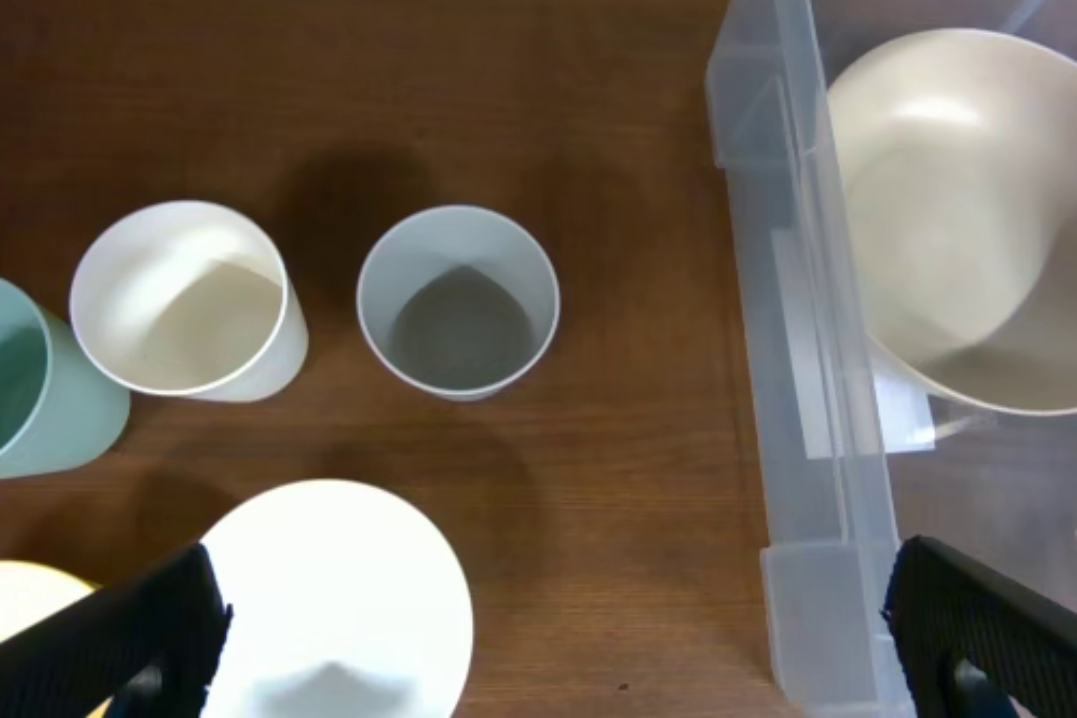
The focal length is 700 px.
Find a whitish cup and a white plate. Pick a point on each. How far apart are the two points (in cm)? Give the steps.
Whitish cup: pixel (188, 326), depth ≈ 32.6 cm
White plate: pixel (337, 568), depth ≈ 31.0 cm
Offset across the image ≈ 13.1 cm
Depth offset = 32.6 - 31.0 = 1.6 cm
Distance = √(offset across the image² + depth offset²) = √(13.1² + 1.6²) = 13.2 cm
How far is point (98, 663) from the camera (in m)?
0.070
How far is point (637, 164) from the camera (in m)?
0.390
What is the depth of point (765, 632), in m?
0.333
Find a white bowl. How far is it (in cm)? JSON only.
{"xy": [1024, 229], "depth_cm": 37.7}
